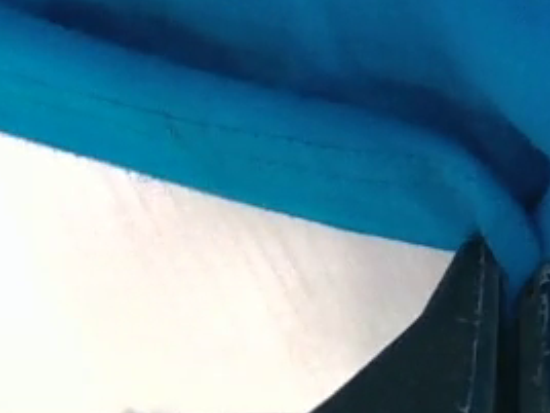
Tell me the distance from the viewpoint to the spot at (x=481, y=354). (Unit: centimetres) Reply in plain English.
Measured from the camera, the spot at (x=481, y=354) is 9.5 centimetres away.
what depth is the spot at (x=425, y=68) at
(Unit: centimetres) Reply in plain English.
The depth at the spot at (x=425, y=68) is 13.4 centimetres.
Check which of the spot at (x=273, y=288) and the spot at (x=286, y=111) is farther from the camera. Reply in plain English.
Seen from the camera, of the spot at (x=273, y=288) and the spot at (x=286, y=111) the further one is the spot at (x=273, y=288).
